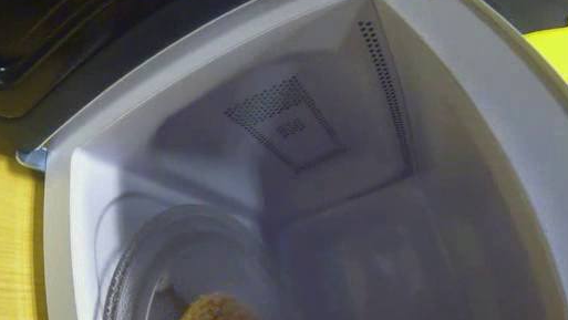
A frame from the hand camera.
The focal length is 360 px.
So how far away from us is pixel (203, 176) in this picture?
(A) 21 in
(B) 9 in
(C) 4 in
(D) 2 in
(B)

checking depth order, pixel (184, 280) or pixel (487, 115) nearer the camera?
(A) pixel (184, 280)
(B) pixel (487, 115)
(B)

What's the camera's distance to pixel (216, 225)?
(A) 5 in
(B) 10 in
(B)

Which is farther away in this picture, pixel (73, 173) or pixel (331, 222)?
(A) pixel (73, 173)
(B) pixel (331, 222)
(B)

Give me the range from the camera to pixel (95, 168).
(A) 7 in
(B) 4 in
(A)

